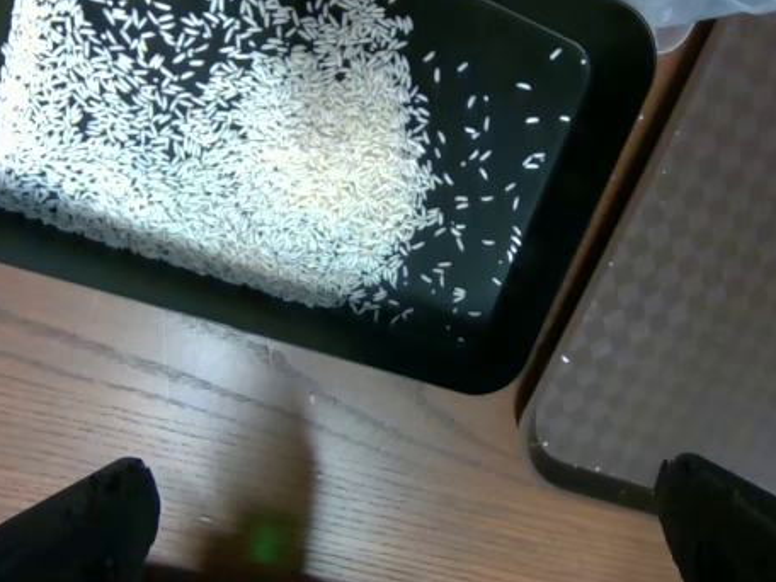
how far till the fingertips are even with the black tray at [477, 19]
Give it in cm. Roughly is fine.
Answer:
Estimated 22 cm.
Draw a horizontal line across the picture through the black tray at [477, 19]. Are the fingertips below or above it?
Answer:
The fingertips appear below the black tray at [477, 19] in the picture.
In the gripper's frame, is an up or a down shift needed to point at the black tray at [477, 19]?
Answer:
Shift up.
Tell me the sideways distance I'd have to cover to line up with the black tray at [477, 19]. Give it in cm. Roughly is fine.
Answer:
My estimate is 3 cm to the right.
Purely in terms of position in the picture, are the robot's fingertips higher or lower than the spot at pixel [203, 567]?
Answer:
The robot's fingertips are higher in the picture.
